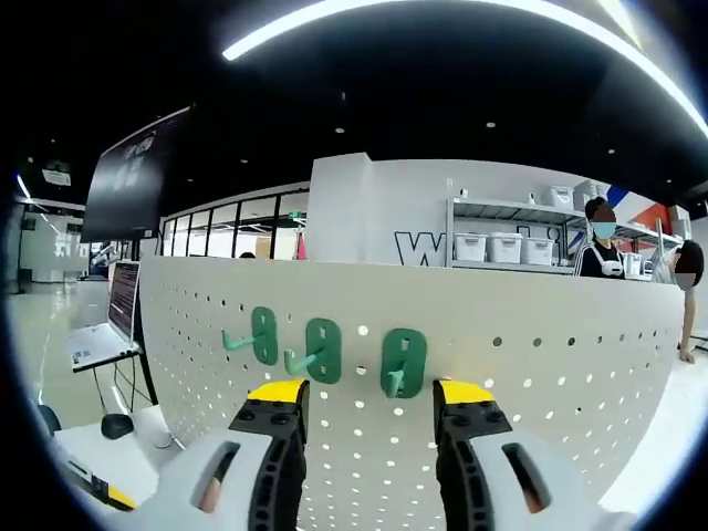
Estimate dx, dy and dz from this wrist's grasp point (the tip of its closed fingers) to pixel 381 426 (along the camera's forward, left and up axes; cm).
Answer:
(0.3, 0.2, -4.7)

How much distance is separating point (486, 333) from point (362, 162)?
290.8 centimetres

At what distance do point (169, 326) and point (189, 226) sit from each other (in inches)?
220.10

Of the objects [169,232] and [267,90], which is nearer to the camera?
[267,90]

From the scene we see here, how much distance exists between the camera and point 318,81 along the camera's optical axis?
1694 mm

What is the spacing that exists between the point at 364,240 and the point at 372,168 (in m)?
0.942

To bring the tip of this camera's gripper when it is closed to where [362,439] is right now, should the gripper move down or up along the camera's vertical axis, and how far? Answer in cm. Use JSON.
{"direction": "down", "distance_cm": 6.4}

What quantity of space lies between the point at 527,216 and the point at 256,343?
8.461 ft

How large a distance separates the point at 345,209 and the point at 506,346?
270.1 centimetres

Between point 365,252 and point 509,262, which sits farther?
point 365,252

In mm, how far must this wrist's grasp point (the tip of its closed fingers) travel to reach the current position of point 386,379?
9

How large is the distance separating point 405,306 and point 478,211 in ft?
7.575

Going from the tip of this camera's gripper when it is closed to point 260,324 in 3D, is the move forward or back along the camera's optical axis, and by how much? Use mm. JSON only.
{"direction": "forward", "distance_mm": 32}

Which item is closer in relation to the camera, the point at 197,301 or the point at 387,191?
the point at 197,301

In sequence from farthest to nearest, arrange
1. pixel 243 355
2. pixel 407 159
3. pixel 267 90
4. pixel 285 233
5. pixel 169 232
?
1. pixel 169 232
2. pixel 285 233
3. pixel 407 159
4. pixel 267 90
5. pixel 243 355

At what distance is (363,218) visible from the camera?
8.746 ft

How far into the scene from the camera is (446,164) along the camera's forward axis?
8.045 feet

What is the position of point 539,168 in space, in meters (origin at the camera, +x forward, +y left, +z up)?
(2.095, -2.113, 1.268)

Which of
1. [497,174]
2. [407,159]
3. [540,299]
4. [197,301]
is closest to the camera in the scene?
[540,299]

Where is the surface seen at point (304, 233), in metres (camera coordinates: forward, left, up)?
(2.796, 0.771, 0.467)

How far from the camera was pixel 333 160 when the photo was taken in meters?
2.755

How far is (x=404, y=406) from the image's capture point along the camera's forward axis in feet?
0.416

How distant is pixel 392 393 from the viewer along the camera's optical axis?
12.5 cm

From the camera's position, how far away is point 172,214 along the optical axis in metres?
4.164

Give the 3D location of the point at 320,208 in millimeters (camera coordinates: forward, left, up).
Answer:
(2757, 575, 775)

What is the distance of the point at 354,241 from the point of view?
2.636 m

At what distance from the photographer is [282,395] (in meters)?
0.085
